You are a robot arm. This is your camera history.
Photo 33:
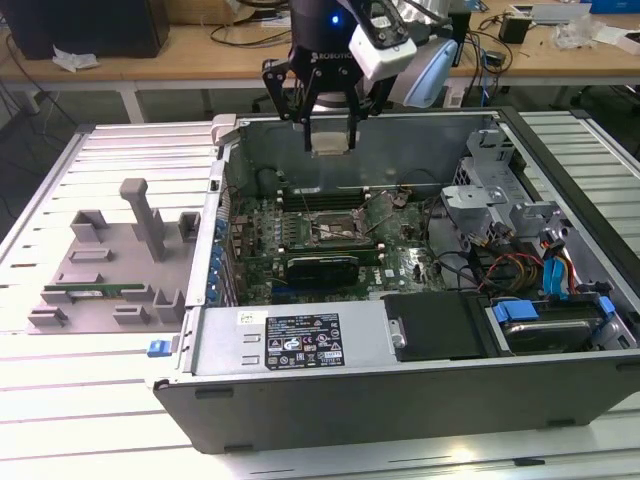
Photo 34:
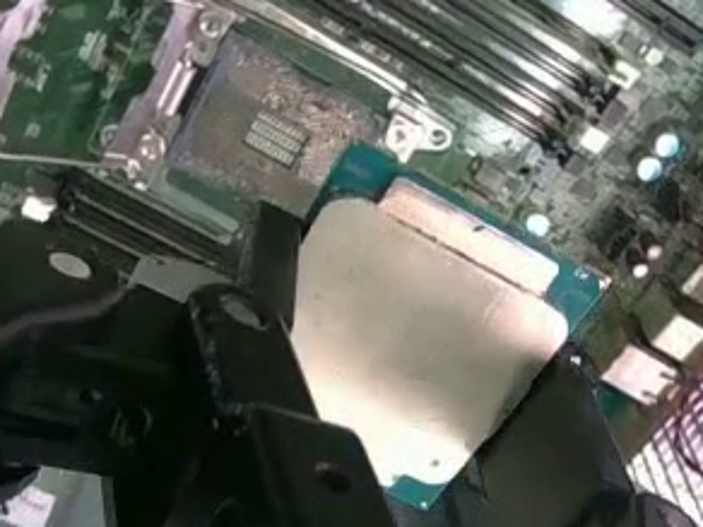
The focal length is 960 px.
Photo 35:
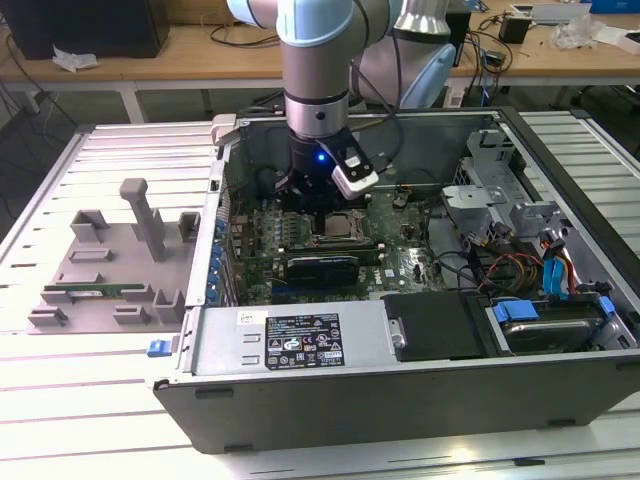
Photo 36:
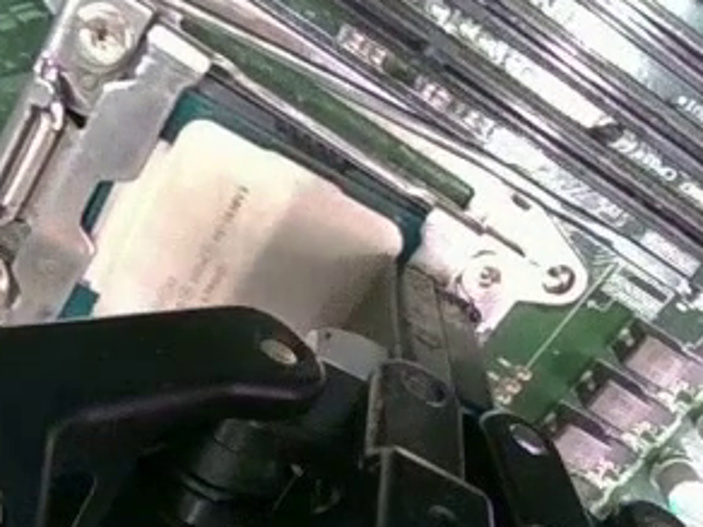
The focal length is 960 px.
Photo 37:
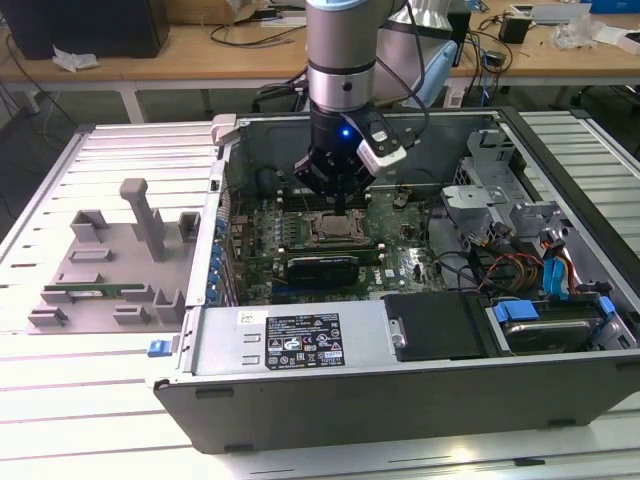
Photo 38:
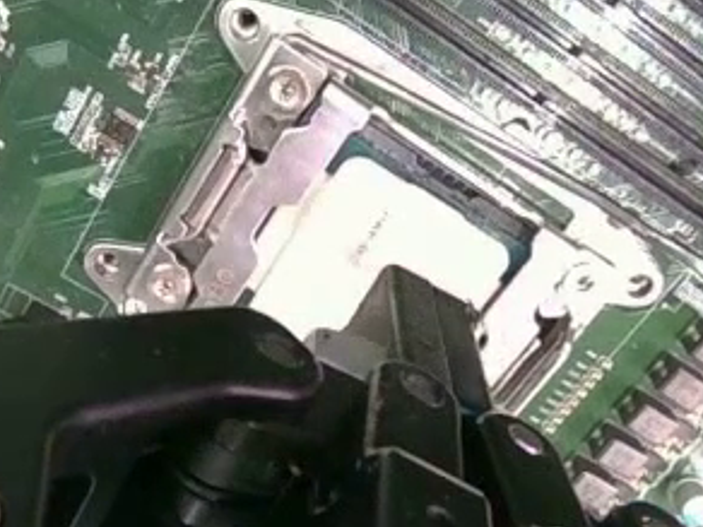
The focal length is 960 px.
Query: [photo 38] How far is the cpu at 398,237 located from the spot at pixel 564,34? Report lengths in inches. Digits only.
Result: 1.9
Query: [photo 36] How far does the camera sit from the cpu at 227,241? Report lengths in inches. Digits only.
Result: 6.1
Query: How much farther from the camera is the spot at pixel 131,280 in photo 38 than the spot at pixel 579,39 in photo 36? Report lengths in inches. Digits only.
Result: 1.9
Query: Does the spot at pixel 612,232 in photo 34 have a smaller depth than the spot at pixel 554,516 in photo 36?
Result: no
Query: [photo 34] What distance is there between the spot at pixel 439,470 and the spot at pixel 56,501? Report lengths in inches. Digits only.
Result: 6.0
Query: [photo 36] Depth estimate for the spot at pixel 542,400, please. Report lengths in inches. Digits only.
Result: 6.8
